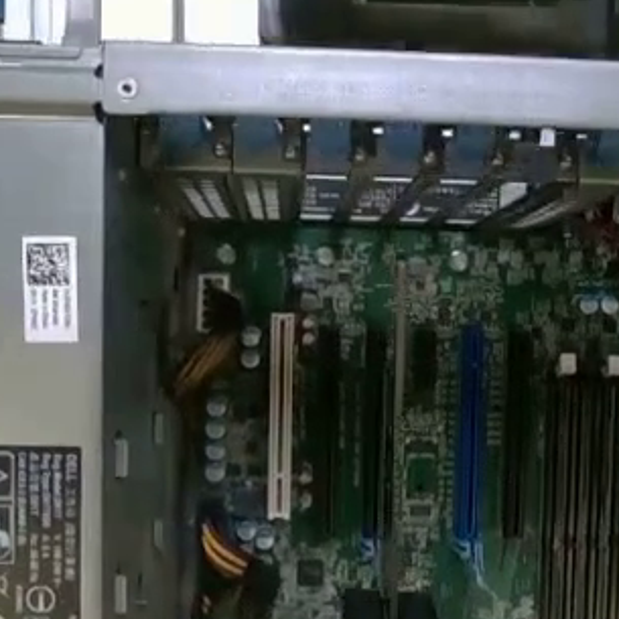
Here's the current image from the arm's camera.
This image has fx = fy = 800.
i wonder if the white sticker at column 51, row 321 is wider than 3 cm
no
